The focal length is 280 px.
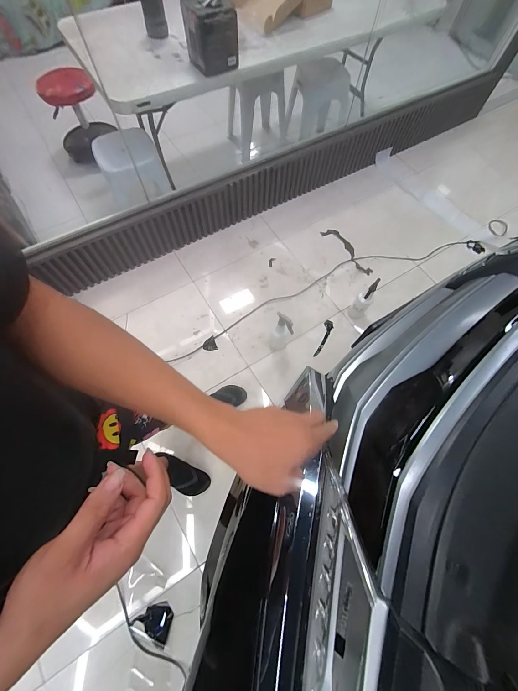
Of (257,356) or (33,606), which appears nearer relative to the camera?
(33,606)

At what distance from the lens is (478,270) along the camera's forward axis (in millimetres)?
530

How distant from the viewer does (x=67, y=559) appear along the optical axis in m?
0.204

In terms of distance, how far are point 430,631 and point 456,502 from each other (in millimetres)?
114

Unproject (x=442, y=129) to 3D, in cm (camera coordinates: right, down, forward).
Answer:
(128.5, -151.5, 195.5)

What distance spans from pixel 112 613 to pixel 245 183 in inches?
79.60

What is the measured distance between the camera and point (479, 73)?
1868mm

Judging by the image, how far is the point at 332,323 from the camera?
1502mm

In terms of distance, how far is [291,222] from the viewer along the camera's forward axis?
171.8cm

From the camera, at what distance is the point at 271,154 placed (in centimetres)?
160.6

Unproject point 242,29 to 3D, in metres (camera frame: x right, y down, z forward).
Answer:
(-0.070, -1.326, 1.172)

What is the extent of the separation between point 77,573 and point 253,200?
1830 mm

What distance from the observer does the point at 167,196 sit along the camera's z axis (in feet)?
4.686

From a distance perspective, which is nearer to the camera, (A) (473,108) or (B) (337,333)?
(B) (337,333)

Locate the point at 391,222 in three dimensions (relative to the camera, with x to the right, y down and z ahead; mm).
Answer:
(828, -771, 1748)

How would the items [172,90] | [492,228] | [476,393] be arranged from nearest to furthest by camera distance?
[476,393] → [172,90] → [492,228]

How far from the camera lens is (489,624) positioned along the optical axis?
238mm

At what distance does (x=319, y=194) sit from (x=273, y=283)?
0.804m

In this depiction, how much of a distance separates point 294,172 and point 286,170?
0.206 feet

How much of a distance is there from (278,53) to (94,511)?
68.03 inches

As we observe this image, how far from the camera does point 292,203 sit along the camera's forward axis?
1.839 meters

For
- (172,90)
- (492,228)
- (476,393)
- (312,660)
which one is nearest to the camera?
(312,660)

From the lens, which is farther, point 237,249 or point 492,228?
point 492,228
